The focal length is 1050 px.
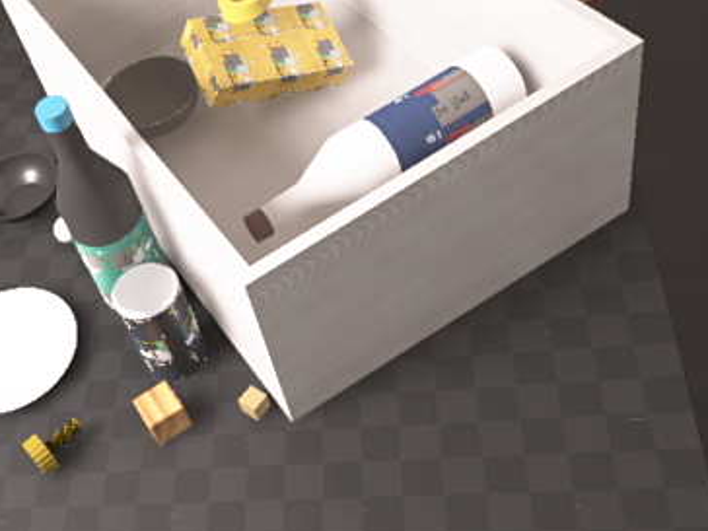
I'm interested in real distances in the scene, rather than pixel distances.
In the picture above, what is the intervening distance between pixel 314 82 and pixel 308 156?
0.09 m

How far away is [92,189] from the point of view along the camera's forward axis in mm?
937

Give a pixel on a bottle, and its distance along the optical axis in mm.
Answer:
[98, 203], 944 mm

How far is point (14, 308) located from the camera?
3.702 feet

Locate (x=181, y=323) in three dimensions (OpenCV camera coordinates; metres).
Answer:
(-0.164, 0.056, 0.997)

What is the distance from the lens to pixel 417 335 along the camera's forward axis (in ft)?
3.41

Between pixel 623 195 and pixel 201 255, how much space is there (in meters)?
0.43

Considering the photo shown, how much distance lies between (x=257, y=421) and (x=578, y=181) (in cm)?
37.5

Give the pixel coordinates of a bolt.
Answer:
(49, 446)

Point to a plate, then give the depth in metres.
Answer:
(6,351), 1.102 metres

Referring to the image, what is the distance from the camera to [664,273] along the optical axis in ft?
6.39

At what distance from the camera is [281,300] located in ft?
2.88

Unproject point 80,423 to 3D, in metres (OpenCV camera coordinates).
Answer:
(-0.276, 0.161, 1.039)

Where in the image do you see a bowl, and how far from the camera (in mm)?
(154, 94), 1313 mm

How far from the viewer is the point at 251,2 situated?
1.18 metres

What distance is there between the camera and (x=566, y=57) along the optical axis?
3.368 ft

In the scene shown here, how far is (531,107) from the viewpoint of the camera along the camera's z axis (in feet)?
3.00
